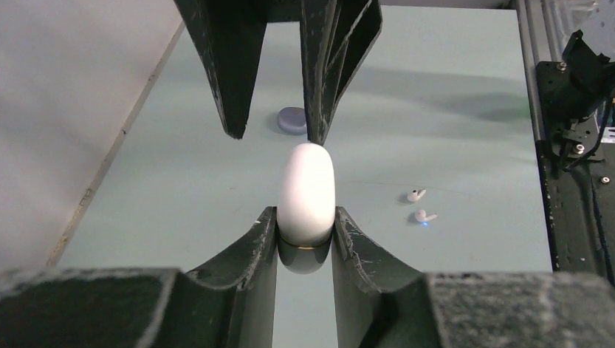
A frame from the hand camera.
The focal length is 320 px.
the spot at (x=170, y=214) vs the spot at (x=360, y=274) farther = The spot at (x=170, y=214).
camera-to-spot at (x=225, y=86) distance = 170 millimeters.
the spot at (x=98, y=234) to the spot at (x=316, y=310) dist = 367 millimeters.
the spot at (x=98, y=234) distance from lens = 508 millimeters.
